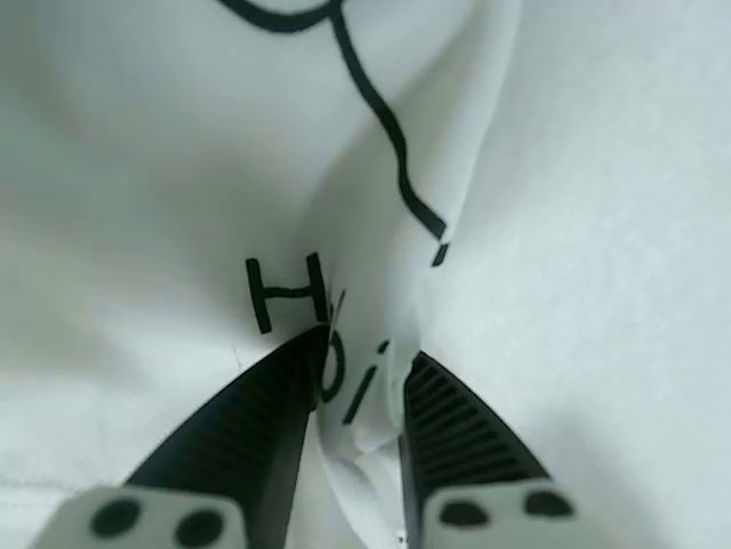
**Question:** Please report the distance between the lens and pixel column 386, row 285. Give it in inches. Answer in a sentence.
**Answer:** Pixel column 386, row 285 is at a depth of 4.9 in.

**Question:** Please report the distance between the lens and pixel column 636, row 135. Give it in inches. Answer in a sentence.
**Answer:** Pixel column 636, row 135 is at a depth of 4.8 in.

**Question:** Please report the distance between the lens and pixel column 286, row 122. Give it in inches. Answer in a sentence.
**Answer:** Pixel column 286, row 122 is at a depth of 4.5 in.

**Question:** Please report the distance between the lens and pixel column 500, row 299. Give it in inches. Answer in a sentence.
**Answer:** Pixel column 500, row 299 is at a depth of 5.4 in.

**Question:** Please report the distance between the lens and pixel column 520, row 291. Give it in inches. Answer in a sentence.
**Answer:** Pixel column 520, row 291 is at a depth of 5.4 in.

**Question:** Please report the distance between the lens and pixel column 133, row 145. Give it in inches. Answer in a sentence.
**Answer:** Pixel column 133, row 145 is at a depth of 4.5 in.

